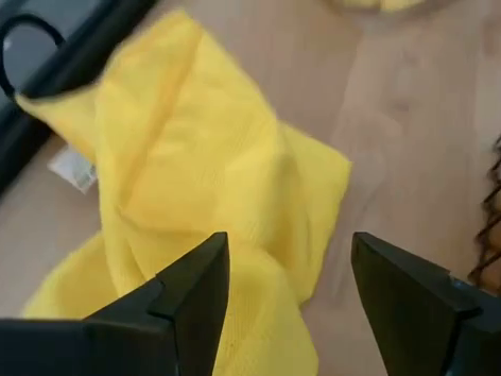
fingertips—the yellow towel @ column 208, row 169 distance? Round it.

8 cm.

